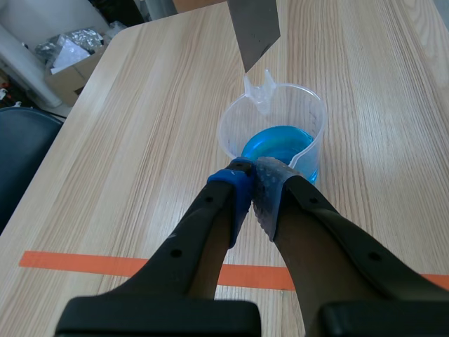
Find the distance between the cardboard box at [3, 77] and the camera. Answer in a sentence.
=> It's about 1.731 meters away.
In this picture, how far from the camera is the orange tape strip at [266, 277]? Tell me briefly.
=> Depth: 0.250 meters.
